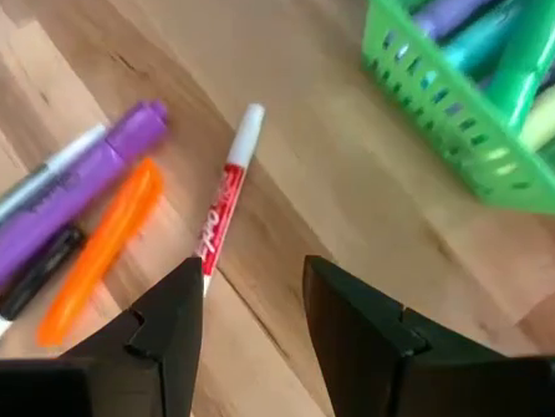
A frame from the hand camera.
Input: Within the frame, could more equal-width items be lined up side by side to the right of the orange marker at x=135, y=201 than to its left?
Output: Yes.
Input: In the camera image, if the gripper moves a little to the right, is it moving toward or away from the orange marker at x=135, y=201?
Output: Away from.
